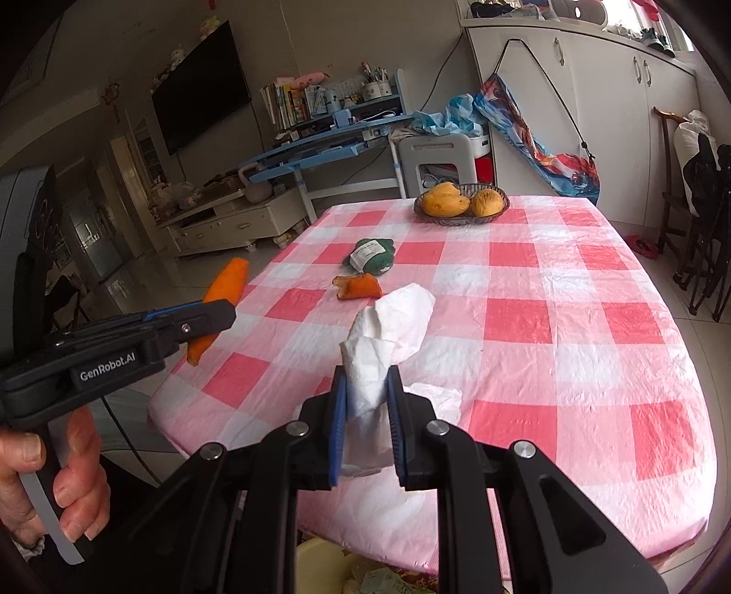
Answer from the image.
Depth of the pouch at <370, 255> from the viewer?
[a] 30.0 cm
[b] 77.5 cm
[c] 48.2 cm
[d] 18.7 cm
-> [a]
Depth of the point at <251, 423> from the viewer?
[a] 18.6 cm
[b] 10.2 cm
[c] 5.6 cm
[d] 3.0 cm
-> [a]
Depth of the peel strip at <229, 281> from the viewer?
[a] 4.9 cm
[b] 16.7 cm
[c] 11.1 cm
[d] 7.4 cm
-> [b]
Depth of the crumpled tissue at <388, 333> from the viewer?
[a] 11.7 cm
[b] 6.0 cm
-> [a]
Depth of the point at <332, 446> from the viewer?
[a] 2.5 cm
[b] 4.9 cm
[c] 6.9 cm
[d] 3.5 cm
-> [c]
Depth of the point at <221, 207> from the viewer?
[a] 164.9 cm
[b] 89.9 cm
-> [a]
